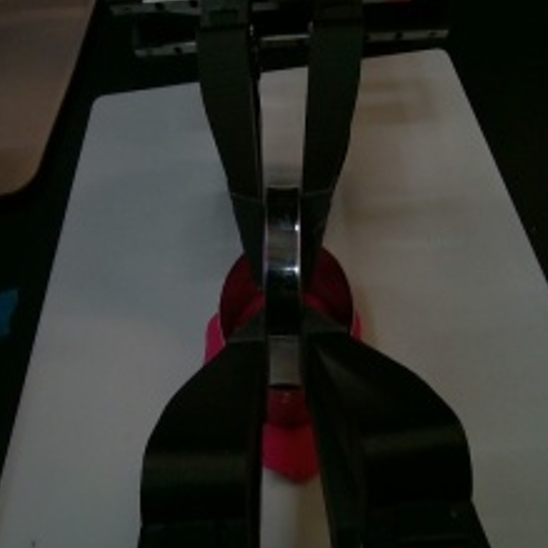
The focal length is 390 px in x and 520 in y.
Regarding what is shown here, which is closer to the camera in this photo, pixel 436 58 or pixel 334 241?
pixel 334 241

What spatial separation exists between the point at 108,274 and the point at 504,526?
198 millimetres

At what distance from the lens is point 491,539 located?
147 mm

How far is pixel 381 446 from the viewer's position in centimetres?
7.3

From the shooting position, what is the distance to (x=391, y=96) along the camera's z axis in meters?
0.25

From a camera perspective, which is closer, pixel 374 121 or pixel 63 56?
pixel 374 121

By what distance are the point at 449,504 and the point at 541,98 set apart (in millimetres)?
245

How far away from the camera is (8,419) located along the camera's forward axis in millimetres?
177

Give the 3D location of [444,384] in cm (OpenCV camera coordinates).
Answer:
(7.5, 3.6, 17.3)

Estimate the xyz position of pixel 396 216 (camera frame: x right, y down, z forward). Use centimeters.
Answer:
(6.6, -2.3, 21.1)

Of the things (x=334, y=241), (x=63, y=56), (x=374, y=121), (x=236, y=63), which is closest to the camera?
(x=236, y=63)

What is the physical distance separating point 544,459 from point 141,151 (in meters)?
0.24

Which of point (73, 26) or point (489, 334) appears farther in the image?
point (73, 26)

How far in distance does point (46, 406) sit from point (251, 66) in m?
0.15

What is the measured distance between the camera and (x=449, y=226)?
20.7 centimetres

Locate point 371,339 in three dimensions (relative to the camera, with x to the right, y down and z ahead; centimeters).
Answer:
(4.5, 2.3, 18.3)

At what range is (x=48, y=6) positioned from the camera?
0.32 meters

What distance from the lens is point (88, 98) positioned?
26.9 centimetres

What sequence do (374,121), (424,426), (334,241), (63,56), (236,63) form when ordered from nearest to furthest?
(424,426)
(236,63)
(334,241)
(374,121)
(63,56)

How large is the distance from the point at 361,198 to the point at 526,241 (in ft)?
0.28

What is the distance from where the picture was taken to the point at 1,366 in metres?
0.19

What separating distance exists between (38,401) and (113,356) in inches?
1.45

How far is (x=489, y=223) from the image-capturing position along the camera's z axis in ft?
0.68
